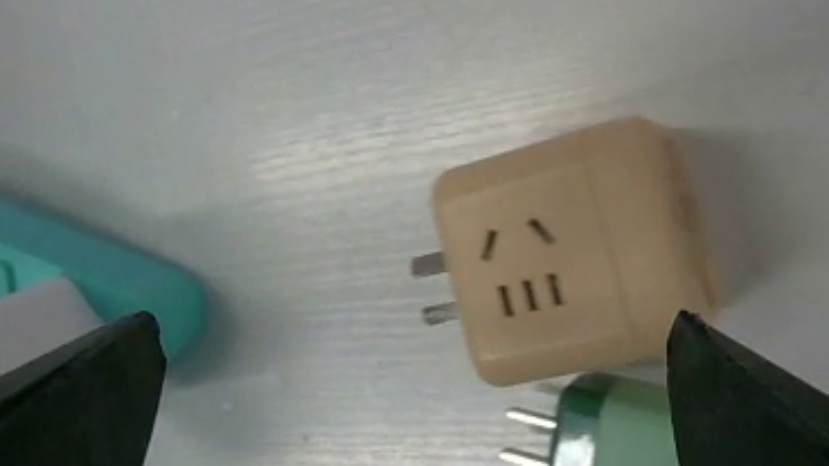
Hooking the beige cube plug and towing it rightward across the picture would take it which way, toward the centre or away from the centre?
away from the centre
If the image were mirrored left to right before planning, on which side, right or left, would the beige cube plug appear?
left
